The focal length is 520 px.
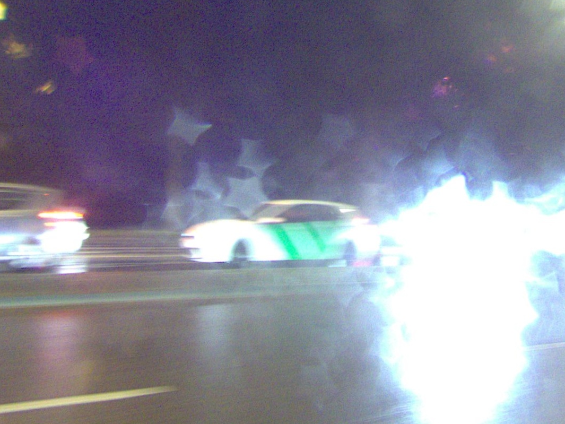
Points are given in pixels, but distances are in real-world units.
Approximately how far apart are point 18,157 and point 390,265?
29.3m

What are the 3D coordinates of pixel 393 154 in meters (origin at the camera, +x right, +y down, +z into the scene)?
(6.22, -3.13, 29.14)

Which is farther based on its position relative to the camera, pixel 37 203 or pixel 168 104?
pixel 168 104

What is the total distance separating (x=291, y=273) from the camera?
355 inches

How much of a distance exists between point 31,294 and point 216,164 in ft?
106

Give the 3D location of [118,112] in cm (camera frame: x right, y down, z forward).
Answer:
(-757, -441, 2430)

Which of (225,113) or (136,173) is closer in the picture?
(225,113)

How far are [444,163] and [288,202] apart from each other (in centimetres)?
2959

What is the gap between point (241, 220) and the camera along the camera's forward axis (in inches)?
426

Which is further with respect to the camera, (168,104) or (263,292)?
(168,104)

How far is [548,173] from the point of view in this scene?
1655 inches

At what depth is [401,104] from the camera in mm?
27713

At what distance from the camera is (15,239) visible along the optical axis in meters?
9.53

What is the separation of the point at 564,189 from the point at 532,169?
2009 centimetres

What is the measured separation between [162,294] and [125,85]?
1710cm

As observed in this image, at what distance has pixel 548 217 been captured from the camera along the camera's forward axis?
48.7ft

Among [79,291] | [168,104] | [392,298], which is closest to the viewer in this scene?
[79,291]

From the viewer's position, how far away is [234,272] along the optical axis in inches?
347

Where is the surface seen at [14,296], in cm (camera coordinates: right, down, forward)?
(-344, 105, 681)

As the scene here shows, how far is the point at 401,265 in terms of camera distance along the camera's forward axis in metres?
10.3

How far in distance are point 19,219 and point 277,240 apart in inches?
192

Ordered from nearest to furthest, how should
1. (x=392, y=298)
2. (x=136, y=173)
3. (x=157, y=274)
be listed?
(x=392, y=298), (x=157, y=274), (x=136, y=173)

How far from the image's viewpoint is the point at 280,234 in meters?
11.0
